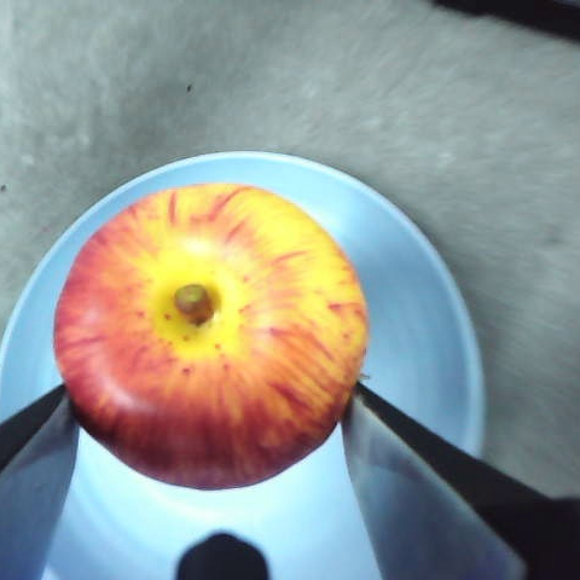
Operator: How far apart, point to point, are the apple at x=212, y=331 and the plate at x=128, y=525? Use cm. Round it.
Robot: About 16 centimetres
Operator: Could you tell me the width of the apple at x=212, y=331? Use cm. Round it.
Robot: About 6 centimetres
